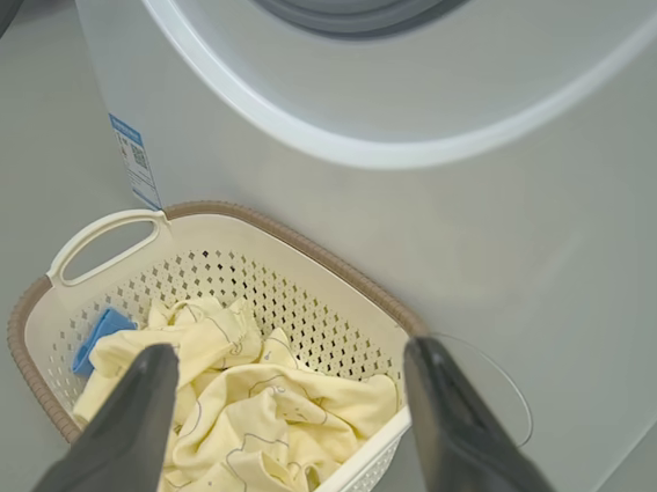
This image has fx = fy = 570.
How far away does the spot at pixel (425, 202) sit from the point where this was shot (meters)? Use a full sentence.

From the lens, the spot at pixel (425, 202) is about 0.36 m away.

From where this photo was taken, how far away is the heaped clothes at (248, 413) (meters)? Use a full sentence.

The z-distance from the camera to the heaped clothes at (248, 413) is 0.38 m.

I'm trying to tell which is farther from the camera, the basket at (269, 295) or the washing machine at (538, 217). Use a full sentence.

Between the basket at (269, 295) and the washing machine at (538, 217), the greater distance from the camera belongs to the basket.

